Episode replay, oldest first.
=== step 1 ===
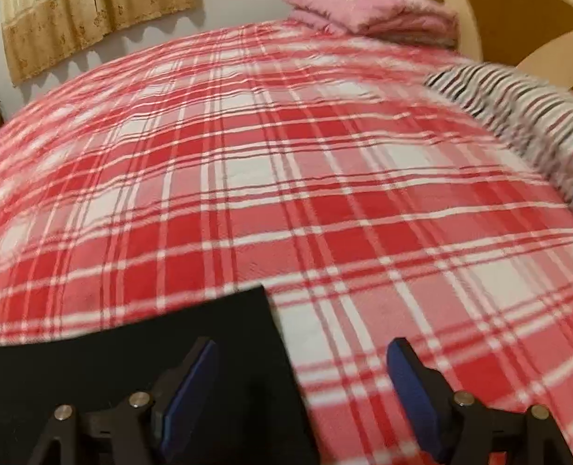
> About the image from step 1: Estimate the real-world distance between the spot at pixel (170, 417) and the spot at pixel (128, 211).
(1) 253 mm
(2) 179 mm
1
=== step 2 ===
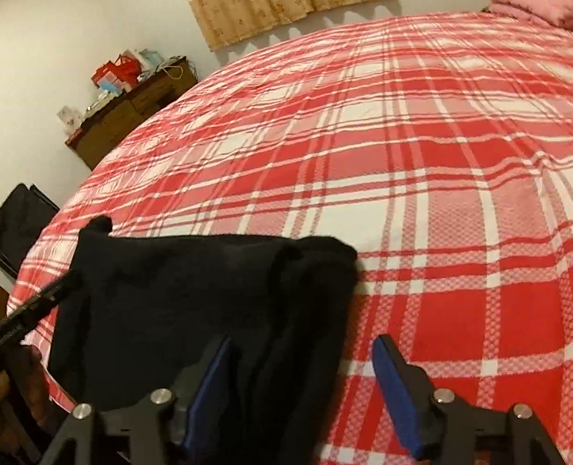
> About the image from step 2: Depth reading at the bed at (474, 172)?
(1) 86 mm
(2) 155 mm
2
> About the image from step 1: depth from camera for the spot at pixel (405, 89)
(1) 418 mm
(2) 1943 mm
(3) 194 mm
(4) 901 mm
1
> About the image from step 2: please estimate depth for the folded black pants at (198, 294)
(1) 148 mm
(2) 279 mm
1
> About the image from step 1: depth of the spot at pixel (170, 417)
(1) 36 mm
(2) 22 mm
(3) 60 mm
3
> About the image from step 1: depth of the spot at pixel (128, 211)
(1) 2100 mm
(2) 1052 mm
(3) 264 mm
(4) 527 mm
3
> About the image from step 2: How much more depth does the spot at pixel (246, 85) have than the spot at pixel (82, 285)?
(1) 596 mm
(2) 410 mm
2
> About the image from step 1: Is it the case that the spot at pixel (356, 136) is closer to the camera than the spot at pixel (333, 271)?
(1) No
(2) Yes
1
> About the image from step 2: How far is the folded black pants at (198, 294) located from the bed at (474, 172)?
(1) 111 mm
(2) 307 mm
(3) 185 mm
3
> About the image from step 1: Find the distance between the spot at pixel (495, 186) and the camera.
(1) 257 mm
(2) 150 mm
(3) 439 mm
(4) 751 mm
1
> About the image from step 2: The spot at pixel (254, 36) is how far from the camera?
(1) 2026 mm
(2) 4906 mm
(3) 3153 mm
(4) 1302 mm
1
